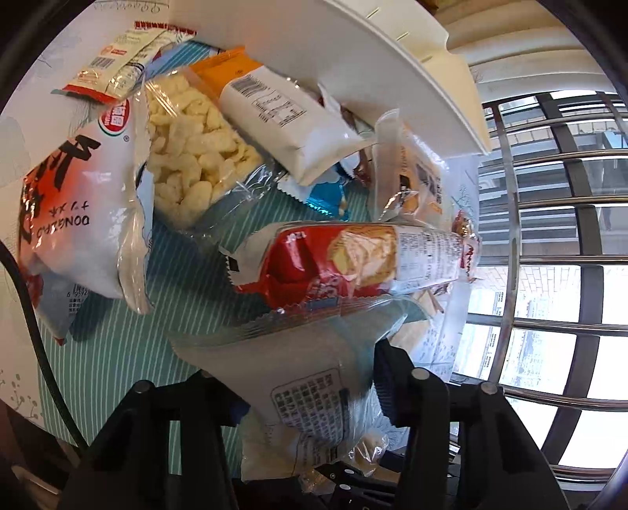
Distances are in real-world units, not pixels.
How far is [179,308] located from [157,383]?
6.1cm

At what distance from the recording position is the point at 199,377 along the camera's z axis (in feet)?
0.249

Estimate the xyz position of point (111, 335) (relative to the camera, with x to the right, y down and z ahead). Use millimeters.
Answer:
(-134, 46, 115)

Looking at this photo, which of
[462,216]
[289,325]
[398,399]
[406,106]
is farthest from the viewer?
[462,216]

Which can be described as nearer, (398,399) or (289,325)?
(398,399)

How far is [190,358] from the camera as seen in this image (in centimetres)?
7.6

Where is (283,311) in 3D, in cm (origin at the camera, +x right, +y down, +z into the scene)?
(-1.2, 2.0, 10.3)

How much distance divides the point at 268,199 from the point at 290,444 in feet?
0.501

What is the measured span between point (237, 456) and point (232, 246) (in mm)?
171

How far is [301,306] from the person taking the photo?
0.343ft

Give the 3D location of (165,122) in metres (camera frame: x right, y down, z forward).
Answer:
(-0.086, -0.084, 0.103)

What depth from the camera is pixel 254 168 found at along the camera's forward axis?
5.19 inches

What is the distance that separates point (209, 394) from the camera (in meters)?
0.069

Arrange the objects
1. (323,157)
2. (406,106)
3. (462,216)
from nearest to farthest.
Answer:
1. (323,157)
2. (406,106)
3. (462,216)

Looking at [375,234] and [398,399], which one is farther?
[375,234]

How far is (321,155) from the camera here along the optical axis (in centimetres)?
13.7

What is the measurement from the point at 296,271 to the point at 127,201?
0.079 m

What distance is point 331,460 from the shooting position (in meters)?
0.090

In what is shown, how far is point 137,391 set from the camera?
0.062m

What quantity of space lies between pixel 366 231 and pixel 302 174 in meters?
0.056

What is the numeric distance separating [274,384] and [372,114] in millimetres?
246

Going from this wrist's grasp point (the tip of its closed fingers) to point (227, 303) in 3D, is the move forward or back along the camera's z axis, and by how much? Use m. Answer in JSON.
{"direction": "forward", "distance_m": 0.027}

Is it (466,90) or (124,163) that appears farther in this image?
(466,90)

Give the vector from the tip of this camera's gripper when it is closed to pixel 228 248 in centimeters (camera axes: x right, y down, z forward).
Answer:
(-5.6, -4.7, 2.5)

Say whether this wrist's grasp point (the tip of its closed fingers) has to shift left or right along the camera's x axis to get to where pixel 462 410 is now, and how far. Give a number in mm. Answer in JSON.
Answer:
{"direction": "right", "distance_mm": 54}

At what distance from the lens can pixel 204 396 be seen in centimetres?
6.5

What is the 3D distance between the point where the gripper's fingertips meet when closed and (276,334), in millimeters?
44
